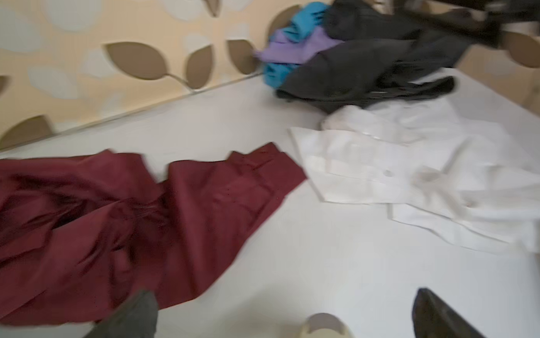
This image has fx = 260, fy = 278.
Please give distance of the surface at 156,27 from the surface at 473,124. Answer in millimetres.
About 640 mm
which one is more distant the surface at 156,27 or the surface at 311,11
The surface at 311,11
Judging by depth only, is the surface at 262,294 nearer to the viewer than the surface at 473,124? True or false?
True
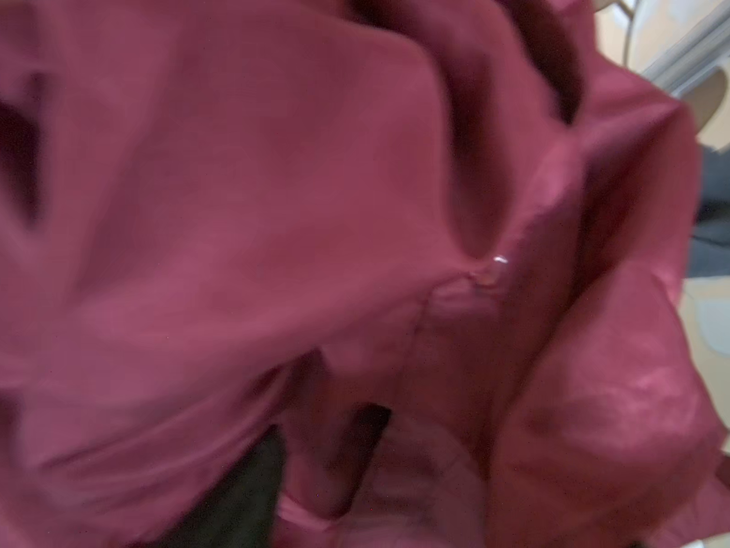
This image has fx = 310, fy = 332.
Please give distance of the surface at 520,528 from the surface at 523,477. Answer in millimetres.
About 13 mm
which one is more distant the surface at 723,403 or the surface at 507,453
The surface at 723,403
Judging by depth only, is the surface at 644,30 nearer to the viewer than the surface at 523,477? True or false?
False
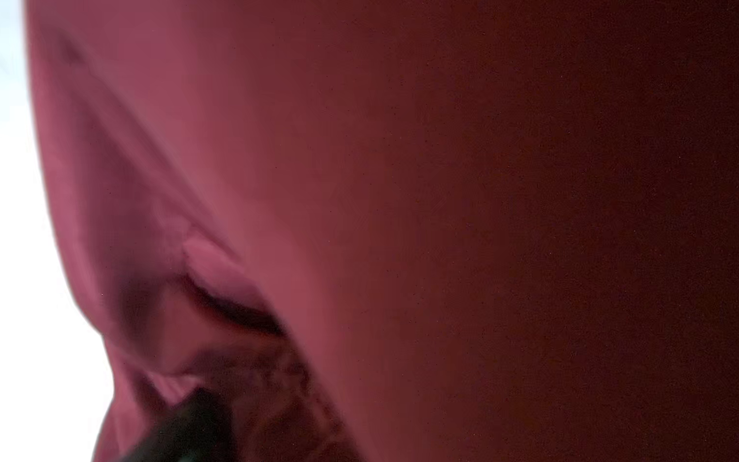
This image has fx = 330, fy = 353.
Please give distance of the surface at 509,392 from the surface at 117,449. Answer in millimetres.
About 116 mm
